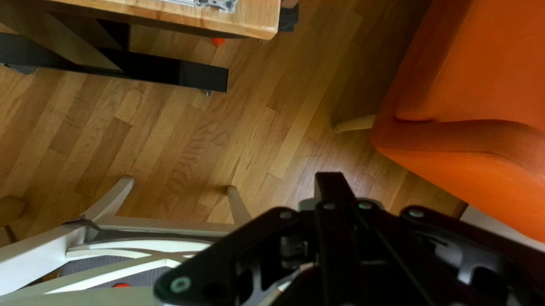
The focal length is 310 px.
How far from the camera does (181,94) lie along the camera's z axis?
1.00 m

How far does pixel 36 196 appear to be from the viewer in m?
0.93

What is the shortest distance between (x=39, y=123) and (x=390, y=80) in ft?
3.86

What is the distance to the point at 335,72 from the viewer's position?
113.5 cm

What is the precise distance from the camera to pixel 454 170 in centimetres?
71.6

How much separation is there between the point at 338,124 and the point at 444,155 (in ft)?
1.64

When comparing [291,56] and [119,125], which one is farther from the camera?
[291,56]

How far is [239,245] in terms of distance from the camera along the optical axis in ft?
0.33

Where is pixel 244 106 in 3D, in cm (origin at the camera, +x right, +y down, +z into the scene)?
(-10.3, -16.4, 106.2)

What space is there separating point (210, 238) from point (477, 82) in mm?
652

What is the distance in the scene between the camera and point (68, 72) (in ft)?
2.98

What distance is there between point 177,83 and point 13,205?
579 millimetres

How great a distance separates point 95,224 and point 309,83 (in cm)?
81.1

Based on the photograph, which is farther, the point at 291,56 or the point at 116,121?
the point at 291,56

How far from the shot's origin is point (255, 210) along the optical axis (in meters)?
1.11

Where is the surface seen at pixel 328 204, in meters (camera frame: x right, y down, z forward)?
(0.022, 0.021, 0.129)

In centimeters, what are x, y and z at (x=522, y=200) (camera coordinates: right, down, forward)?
(53.9, 10.1, 68.1)

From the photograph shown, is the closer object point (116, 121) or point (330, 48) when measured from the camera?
point (116, 121)

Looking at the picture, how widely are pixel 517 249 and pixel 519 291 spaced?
0.045 ft

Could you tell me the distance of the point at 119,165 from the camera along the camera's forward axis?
3.205 feet

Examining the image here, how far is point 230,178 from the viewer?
1.07 metres
